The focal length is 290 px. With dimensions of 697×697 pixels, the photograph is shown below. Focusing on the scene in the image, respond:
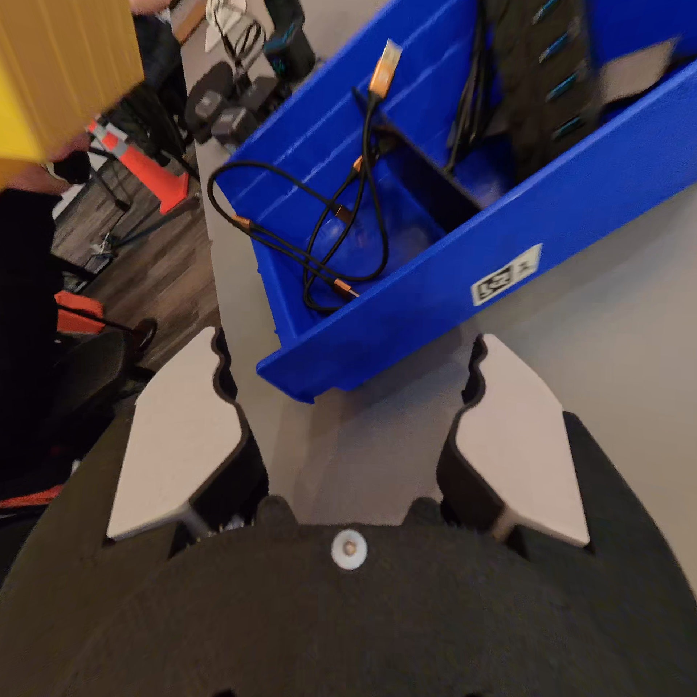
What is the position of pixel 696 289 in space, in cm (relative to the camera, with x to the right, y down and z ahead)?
(18.6, -3.2, 15.6)

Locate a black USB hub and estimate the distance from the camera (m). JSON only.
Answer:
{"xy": [547, 75], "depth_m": 0.171}

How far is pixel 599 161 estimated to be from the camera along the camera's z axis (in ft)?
0.380

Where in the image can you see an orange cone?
(151, 166)

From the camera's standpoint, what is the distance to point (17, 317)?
0.264 m

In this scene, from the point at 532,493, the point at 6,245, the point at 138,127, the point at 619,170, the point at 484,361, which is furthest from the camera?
the point at 138,127

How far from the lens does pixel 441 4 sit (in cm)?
21.2

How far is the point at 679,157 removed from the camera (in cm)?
13.8

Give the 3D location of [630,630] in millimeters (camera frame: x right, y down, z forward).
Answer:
(43, 43, 44)

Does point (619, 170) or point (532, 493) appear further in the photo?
point (619, 170)

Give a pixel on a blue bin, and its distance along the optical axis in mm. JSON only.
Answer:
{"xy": [415, 301], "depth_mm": 151}

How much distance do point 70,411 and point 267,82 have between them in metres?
0.577

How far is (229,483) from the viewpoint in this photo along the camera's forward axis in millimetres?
66

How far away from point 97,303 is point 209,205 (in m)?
2.537

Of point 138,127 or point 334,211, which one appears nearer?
point 334,211

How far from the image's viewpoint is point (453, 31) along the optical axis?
22.2cm

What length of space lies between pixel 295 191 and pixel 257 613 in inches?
11.55

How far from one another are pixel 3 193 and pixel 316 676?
378mm

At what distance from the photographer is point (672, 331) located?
0.510 feet

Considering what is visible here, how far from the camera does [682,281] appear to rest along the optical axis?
0.526 ft
